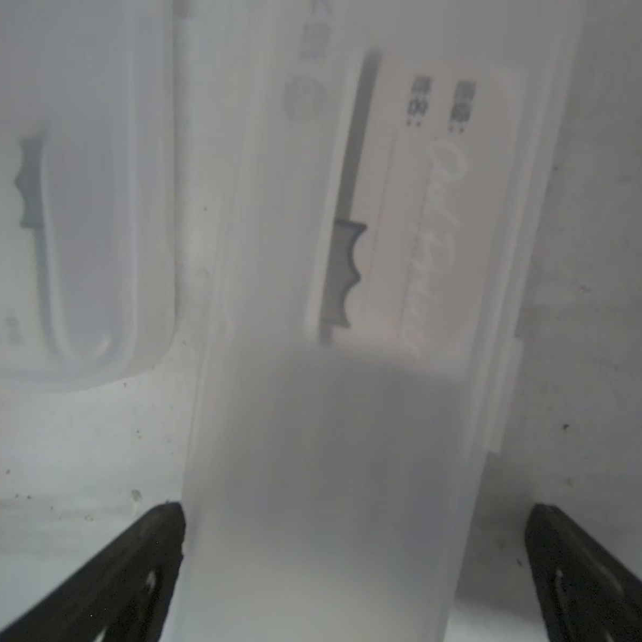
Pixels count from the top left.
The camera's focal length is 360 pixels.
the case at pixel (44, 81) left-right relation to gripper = left
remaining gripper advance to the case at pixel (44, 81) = 6cm
